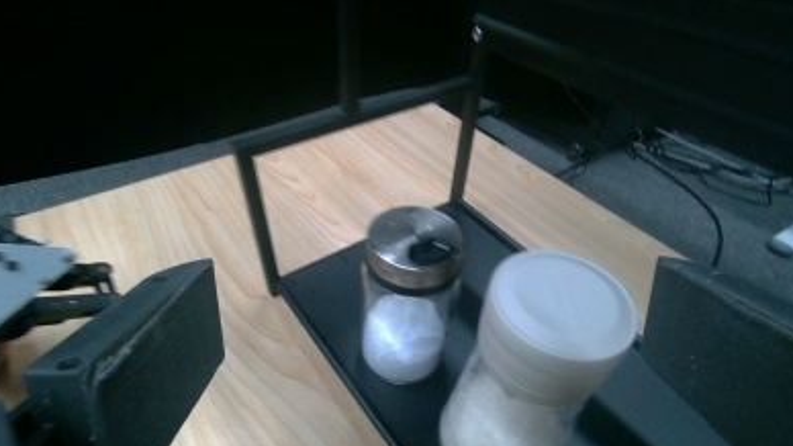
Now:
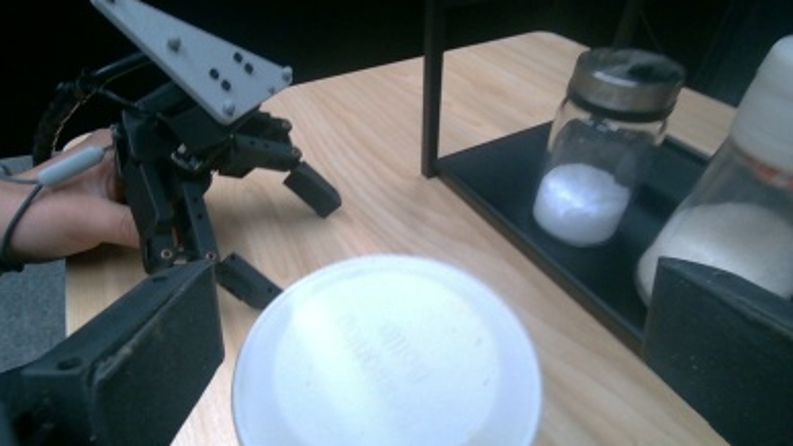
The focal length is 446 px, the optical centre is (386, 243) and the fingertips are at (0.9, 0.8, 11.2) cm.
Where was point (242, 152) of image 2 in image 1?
[46, 318]
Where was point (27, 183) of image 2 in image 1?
out of view
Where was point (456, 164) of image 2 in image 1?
[296, 285]
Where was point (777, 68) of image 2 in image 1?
[495, 313]
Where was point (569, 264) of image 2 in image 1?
[384, 415]
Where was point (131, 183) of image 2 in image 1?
out of view
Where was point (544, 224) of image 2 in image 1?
[369, 362]
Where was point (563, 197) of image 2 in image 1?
[384, 337]
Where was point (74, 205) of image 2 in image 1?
out of view
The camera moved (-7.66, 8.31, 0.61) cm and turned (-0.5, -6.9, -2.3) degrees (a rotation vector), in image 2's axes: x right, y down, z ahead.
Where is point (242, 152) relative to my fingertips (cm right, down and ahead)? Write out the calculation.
In image 1: (46, 318)
Lens distortion: small
Corrected for the turn = (46, 318) rotated by (0.5, 6.9, 2.3) degrees = (122, 297)
Disparity in y = 297 − 152 = 145 px
Pixels from centre = 297 − 243 = 54 px
Depth = (focal length × move down − pixels from centre × move ahead) ÷ disparity = (446 × 8.31 − 54 × 0.61) ÷ 145 = (3706.26 − 32.94) ÷ 145 = 3673.32 ÷ 145 = 25.3 cm
Right of the camera = (x − centre x) × depth ÷ focal length = (242 − 386) × 25.3 ÷ 446 = -8.2 cm
Down from the camera = (y − centre y) × depth ÷ focal length = (152 − 243) × 25.3 ÷ 446 = -5.2 cm
From the fingertips = (right, down, depth) − fingertips = (-8.2, -5.2, 25.3) − (0.9, 0.8, 11.2) = (-9.1, -6.0, 14.1) cm
Would closing now pinch that exact spot? no
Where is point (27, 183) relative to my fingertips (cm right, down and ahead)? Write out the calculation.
In image 1: out of view, so can't triangulate
Depth by eye ≈ 22.8 cm
Right of the camera ≈ -18.6 cm
Down from the camera ≈ -3.1 cm
From the fingertips = (right, down, depth) − fingertips = (-18.6, -3.1, 22.8) − (0.9, 0.8, 11.2) = (-19.5, -3.9, 11.6) cm
Would closing now pinch that exact spot? no
